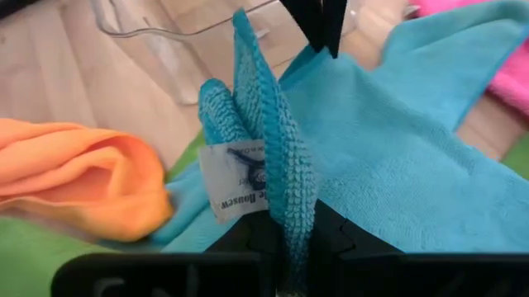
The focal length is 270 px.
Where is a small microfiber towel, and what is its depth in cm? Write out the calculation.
Position in the image: (81, 173)
Opposite edges: (75, 226), (92, 129)
Span in pixels = √((92 − 75)² + (226 − 129)²) = 98 px
Actual span ≈ 9.1 cm
Distance from the camera = focal length × actual span ÷ span in pixels = 270 × 9.1 ÷ 98 = 25.1 cm
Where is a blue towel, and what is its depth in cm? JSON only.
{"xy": [464, 192], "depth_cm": 17.8}
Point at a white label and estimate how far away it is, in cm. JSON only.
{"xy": [232, 161], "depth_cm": 9.2}
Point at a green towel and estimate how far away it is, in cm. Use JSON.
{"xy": [37, 250], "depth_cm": 18.4}
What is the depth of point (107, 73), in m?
0.332
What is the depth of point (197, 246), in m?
0.169
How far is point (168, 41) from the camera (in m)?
0.340
